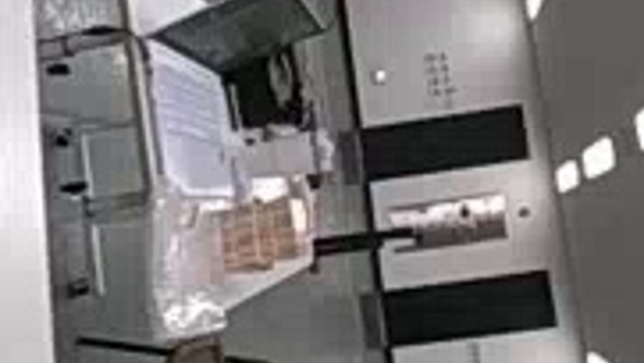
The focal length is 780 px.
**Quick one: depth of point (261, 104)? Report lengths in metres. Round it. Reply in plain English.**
The distance from the camera to point (261, 104) is 1.69 metres.

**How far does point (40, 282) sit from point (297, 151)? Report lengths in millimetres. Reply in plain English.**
The estimated distance from point (40, 282) to point (297, 151) is 1043 millimetres.

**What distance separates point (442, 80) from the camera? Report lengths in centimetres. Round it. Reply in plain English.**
Point (442, 80) lies at roughly 833 centimetres from the camera.

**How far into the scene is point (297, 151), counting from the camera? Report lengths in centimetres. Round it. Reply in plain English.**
The depth of point (297, 151) is 161 centimetres.

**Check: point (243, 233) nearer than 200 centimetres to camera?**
Yes

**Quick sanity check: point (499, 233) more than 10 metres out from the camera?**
No

